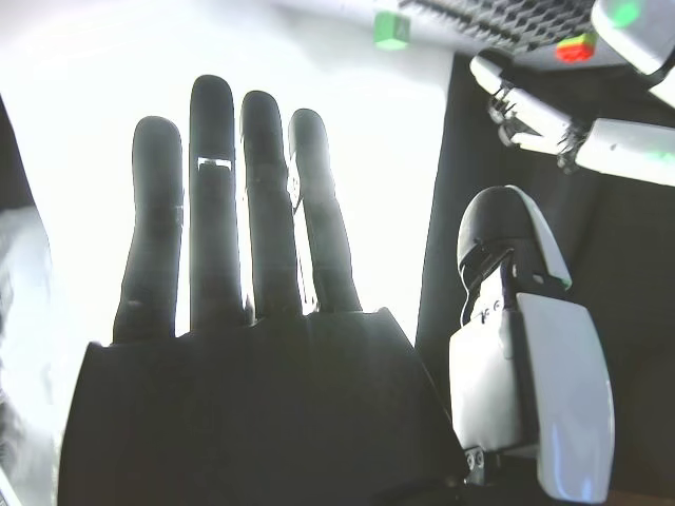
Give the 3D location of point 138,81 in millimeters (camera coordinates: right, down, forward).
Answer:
(-221, -207, 362)

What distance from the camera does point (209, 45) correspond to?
382mm

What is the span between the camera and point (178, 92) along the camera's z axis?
0.38 m

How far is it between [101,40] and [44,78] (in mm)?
66

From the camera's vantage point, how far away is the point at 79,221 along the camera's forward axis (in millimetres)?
373

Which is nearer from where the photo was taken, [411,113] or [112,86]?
[112,86]

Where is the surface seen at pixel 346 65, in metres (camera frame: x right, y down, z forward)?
(-0.003, -0.285, 0.466)

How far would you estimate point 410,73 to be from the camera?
0.52 metres

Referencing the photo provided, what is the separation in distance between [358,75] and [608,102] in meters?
0.45

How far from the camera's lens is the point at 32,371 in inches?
14.60

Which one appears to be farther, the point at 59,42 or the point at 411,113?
the point at 411,113

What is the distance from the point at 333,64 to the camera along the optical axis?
1.501 feet

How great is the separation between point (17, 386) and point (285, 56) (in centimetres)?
48.0

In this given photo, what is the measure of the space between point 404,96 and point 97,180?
424 mm

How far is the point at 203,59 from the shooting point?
1.258 feet

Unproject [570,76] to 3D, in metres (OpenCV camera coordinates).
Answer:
(0.395, -0.360, 0.610)

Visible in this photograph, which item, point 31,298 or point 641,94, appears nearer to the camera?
point 31,298

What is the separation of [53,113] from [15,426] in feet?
1.07

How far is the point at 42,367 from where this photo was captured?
1.235ft

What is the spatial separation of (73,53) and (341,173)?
1.062ft

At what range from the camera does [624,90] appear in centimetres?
57.1
